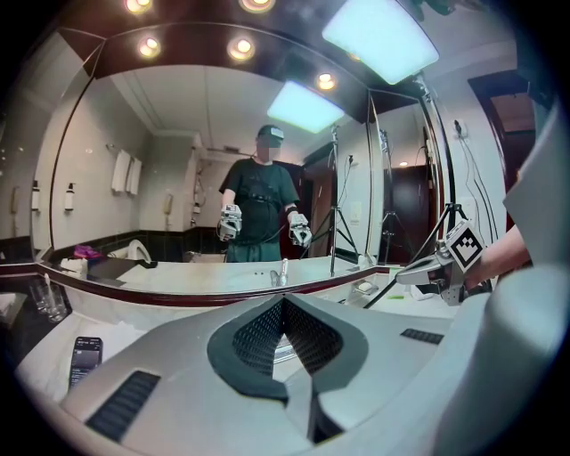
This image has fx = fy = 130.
<question>Tell me the distance from the viewpoint to the surface at x=346, y=212. Measure in m.</question>
<answer>1.125 m or so.</answer>
<question>What is the true 3D distance from the surface at x=211, y=170 to the surface at x=173, y=131 in m?</question>
<answer>Roughly 0.899 m in a straight line.</answer>
<question>What depth does the camera see the surface at x=207, y=277 at in m?</question>
<answer>Maybe 0.653 m.</answer>
